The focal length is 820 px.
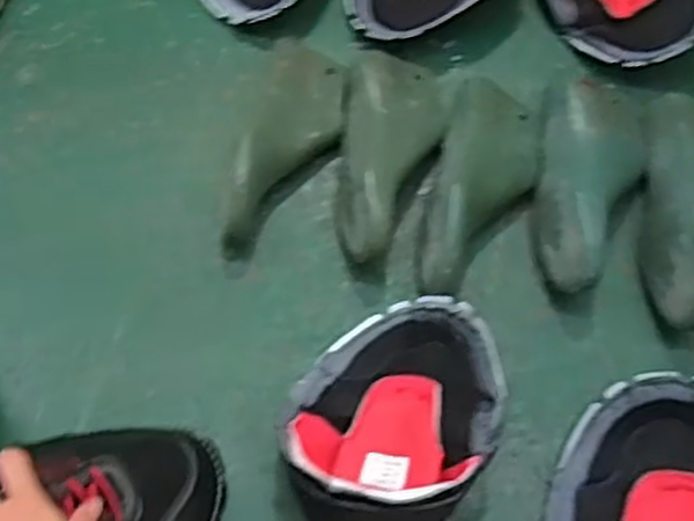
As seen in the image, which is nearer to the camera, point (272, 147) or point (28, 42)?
point (272, 147)

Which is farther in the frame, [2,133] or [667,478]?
[2,133]

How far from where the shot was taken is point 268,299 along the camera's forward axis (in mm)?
738

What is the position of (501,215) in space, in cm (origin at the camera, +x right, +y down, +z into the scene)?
(13.8, -4.2, 76.3)

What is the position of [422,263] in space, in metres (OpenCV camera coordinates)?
(0.065, 0.002, 0.736)

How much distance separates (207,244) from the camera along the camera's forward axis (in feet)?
2.484

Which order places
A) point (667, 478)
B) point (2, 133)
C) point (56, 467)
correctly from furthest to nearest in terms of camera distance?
1. point (2, 133)
2. point (667, 478)
3. point (56, 467)

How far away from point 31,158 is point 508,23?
19.81 inches

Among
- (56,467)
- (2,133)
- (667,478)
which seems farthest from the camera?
(2,133)

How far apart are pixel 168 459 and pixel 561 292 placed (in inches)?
14.11

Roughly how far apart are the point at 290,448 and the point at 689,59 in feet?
1.824

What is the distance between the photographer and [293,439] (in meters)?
0.631

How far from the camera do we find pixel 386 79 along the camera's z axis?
2.543ft

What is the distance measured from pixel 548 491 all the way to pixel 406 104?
1.155 ft

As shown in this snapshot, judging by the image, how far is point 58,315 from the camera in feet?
2.349

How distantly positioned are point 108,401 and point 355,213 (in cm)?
26.8

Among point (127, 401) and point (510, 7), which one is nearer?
point (127, 401)

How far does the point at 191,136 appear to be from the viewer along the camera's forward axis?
2.621 feet

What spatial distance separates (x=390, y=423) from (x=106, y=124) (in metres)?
0.406

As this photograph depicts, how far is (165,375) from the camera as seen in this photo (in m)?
0.710

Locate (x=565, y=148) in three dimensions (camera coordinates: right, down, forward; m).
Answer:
(0.196, -0.102, 0.763)

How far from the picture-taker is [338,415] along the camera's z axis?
67.9cm

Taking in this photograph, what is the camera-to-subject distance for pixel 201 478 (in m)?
0.643
